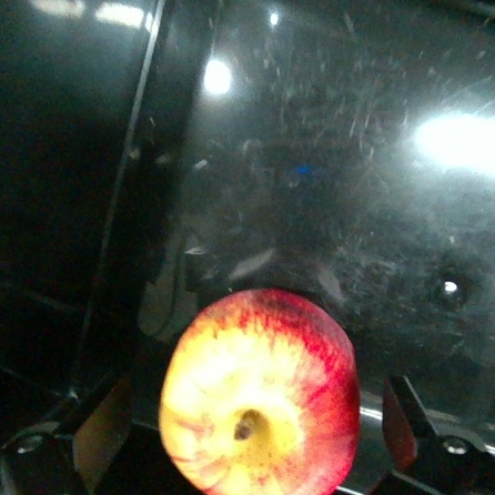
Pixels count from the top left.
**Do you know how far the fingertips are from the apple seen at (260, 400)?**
39 mm away.

